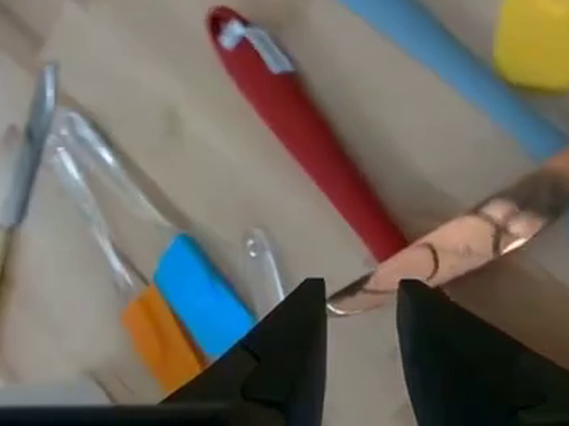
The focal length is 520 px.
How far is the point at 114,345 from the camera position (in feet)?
0.946

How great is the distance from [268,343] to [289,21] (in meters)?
0.183

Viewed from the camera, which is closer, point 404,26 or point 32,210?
point 404,26

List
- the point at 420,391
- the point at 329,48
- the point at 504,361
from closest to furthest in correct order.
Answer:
the point at 504,361 → the point at 420,391 → the point at 329,48

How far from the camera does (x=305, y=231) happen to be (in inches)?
8.87

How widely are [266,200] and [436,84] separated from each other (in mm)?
89

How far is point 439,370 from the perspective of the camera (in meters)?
0.079

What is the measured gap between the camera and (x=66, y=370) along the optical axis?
1.016 ft

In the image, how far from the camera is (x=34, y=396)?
27.2 cm

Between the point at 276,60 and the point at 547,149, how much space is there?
11.3cm

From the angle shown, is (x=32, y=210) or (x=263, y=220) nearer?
(x=263, y=220)

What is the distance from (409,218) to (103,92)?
0.609 feet

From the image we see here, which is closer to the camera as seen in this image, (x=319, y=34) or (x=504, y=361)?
(x=504, y=361)

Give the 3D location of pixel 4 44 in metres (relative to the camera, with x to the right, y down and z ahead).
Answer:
(-0.176, -0.107, 0.335)

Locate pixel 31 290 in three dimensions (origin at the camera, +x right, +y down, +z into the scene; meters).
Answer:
(-0.154, 0.048, 0.325)

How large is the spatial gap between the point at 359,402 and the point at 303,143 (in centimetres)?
10.9

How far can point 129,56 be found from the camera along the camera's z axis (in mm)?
279

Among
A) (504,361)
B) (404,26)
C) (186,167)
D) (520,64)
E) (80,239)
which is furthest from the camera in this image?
(80,239)

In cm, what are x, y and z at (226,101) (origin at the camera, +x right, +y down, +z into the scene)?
(-2.7, -5.2, 24.6)

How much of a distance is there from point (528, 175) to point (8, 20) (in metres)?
0.321

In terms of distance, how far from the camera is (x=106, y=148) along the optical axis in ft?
0.946

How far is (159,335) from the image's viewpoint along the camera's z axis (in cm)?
26.2

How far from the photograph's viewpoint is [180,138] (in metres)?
0.261
